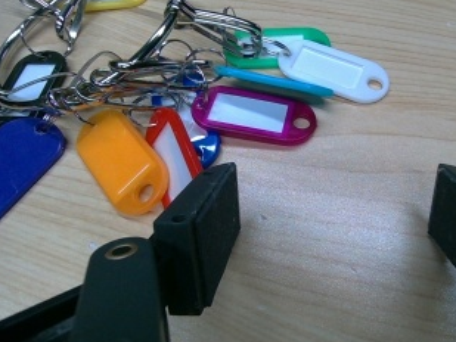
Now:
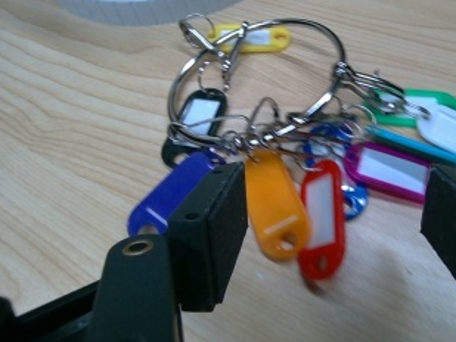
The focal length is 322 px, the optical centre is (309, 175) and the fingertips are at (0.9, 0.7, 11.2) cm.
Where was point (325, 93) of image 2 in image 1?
[155, 34]
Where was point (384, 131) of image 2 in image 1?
[237, 72]
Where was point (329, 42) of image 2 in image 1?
out of view
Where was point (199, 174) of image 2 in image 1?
[20, 143]
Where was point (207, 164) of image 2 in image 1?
[33, 131]
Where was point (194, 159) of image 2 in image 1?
[12, 128]
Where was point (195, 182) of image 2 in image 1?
[13, 152]
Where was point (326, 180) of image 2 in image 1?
[169, 132]
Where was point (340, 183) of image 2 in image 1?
[185, 133]
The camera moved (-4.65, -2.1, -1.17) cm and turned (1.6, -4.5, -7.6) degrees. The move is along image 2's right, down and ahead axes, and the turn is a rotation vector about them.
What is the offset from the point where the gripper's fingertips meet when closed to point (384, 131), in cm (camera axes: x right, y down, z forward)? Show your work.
Same point in image 1: (237, 72)
Lens distortion: small
Without the rotation = (237, 72) rotated by (-1.6, 4.5, 7.6) degrees = (277, 76)
Disparity in x = 277 - 384 = -107 px
Pixels from centre = 277 - 309 = -32 px
Depth = (focal length * move right - pixels from centre * move ahead) / disparity = (322 * (-4.65) - (-32) * (-1.17)) / (-107) = (-1497.3 - 37.44) / (-107) = -1534.74 / (-107) = 14.3 cm
Right of the camera = (x - centre x) * depth / focal length = (384 - 309) * 14.3 / 322 = 3.3 cm
Down from the camera = (y - centre y) * depth / focal length = (131 - 175) * 14.3 / 322 = -2.0 cm
Offset = (right, down, depth) - fingertips = (3.3, -2.0, 14.3) - (0.9, 0.7, 11.2) = (2.4, -2.7, 3.1) cm
Would closing now pinch that exact spot? no
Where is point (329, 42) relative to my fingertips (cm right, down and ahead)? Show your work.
Same point in image 1: out of view, so can't triangulate
Depth by eye ~ 18.5 cm
Right of the camera = (x - centre x) * depth / focal length = (329 - 309) * 18.5 / 322 = 1.1 cm
Down from the camera = (y - centre y) * depth / focal length = (42 - 175) * 18.5 / 322 = -7.6 cm
Offset = (right, down, depth) - fingertips = (1.1, -7.6, 18.5) - (0.9, 0.7, 11.2) = (0.2, -8.3, 7.3) cm
Would closing now pinch that exact spot? no
